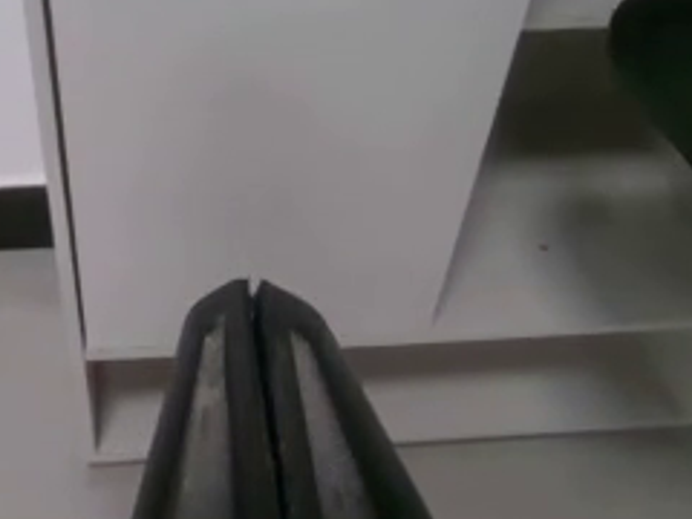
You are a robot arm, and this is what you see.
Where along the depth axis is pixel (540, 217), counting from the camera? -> Approximately 62.4 centimeters
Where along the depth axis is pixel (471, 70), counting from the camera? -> Approximately 43.5 centimeters
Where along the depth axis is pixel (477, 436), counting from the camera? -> Approximately 65.7 centimeters
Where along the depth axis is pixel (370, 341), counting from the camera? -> Approximately 55.0 centimeters
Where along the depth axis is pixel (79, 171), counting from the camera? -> Approximately 41.8 centimeters
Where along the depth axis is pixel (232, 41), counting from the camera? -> Approximately 39.4 centimeters
